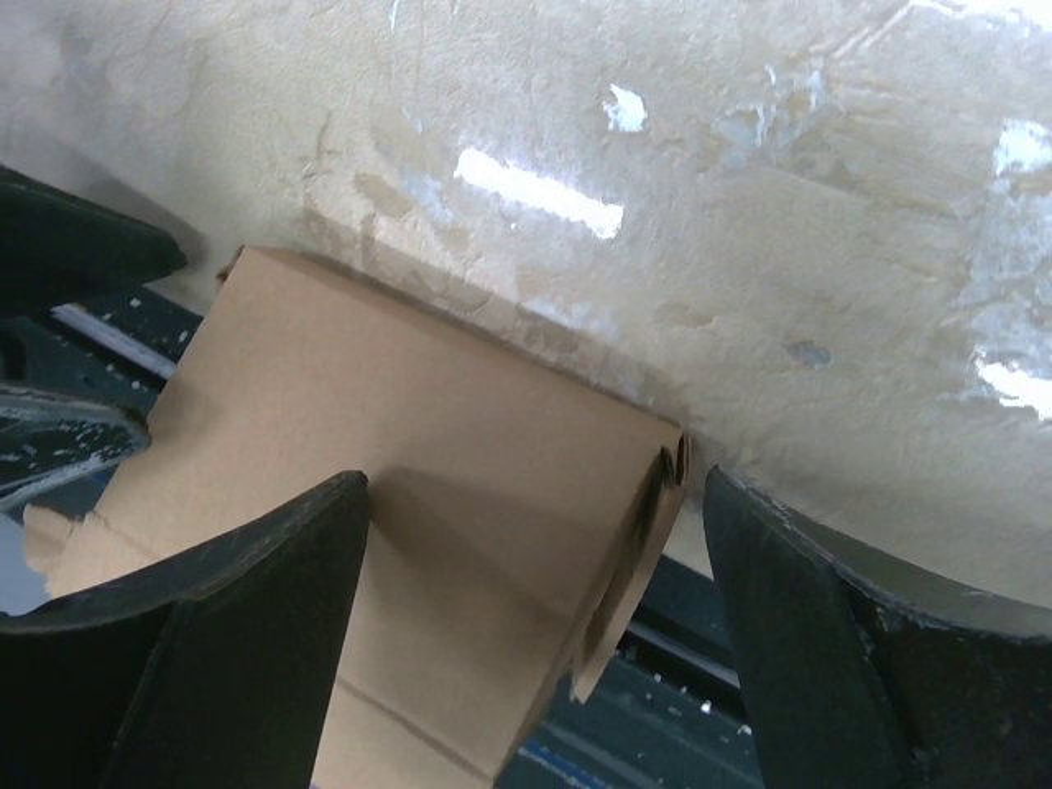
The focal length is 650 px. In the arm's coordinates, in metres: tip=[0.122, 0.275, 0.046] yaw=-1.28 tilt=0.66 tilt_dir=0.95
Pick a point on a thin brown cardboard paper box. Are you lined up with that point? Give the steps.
Thin brown cardboard paper box: pixel (528, 492)
Going straight down, the gripper lands at: (532, 482)
Error right in the image: about 0.000 m
Error up in the image: about -0.001 m
Image right, in the arm's axes = (cos(yaw), sin(yaw)) = (cos(-1.28), sin(-1.28)) = (0.287, -0.958)
Image up, in the arm's axes = (-sin(yaw), cos(yaw)) = (0.958, 0.287)
Move = error right * image right + error up * image up = 0.000 * (0.287, -0.958) + (-0.001) * (0.958, 0.287) = (-0.001, 0.000) m
Target = tip + move = (0.122, 0.275) + (-0.001, 0.000) = (0.121, 0.275) m
Length of the move = sqrt((-0.001)^2 + 0.000^2) = 0.001 m
Lined up (within 0.02 m)? 0.001 < 0.02, so yes
